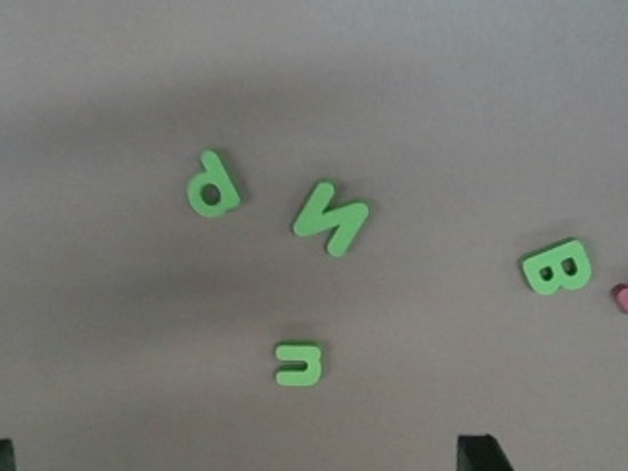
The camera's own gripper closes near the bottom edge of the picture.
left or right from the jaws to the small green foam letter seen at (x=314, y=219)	Right
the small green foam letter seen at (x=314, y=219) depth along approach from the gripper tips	22 cm
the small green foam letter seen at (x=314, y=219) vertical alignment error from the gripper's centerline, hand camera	1 cm up
